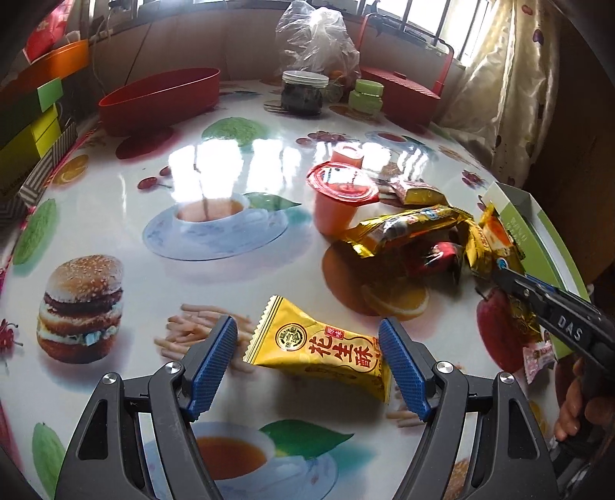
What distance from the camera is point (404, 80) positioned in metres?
0.380

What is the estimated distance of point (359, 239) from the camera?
15.3 cm

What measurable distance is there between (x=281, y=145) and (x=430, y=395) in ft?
0.839

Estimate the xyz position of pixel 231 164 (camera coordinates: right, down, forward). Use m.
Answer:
(-0.071, -0.091, 0.207)

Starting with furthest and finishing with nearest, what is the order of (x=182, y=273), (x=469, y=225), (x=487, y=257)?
(x=469, y=225) → (x=487, y=257) → (x=182, y=273)

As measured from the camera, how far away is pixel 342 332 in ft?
0.366

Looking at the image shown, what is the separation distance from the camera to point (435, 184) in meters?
0.252

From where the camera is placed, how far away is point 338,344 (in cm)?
10.6

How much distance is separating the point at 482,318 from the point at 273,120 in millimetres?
328

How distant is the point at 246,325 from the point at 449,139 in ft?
1.741

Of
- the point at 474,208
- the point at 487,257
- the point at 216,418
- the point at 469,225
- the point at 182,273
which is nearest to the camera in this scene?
the point at 216,418

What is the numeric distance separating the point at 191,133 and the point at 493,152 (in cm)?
79.8

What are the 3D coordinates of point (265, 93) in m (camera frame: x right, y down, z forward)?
(-0.075, -0.306, 0.358)

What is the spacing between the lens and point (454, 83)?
0.530 m

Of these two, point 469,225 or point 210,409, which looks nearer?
point 210,409

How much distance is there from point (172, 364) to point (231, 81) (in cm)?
57.5

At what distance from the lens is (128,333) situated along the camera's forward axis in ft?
0.349

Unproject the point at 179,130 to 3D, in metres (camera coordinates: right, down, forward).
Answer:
(-0.163, -0.166, 0.242)

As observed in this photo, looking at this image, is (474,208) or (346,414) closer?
(346,414)

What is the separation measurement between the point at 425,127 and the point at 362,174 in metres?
0.402

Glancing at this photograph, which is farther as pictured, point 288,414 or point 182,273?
point 182,273

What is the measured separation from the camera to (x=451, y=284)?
16.5 centimetres

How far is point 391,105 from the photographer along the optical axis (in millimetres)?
382
